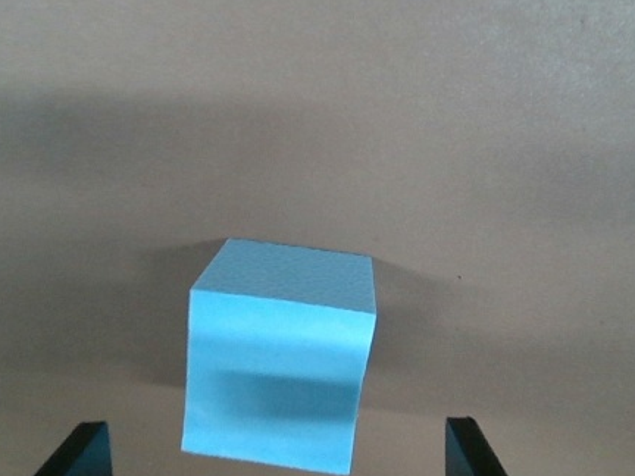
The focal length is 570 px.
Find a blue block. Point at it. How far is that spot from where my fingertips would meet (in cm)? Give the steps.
Where the fingertips would meet: at (279, 431), depth ≈ 16.4 cm
Blue block: at (281, 316), depth ≈ 17.2 cm
Ahead = object depth − fingertip depth = 17.2 − 16.4 = 0.8 cm
Right of the fingertips ≈ 0.0 cm
Down from the fingertips ≈ -3.2 cm
Straight-line distance = √(ahead² + right² + down²) = √(0.8² + 0.0² + (-3.2)²) = 3.3 cm
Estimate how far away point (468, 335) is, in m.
0.239
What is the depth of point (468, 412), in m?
0.248
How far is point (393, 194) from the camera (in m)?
0.226
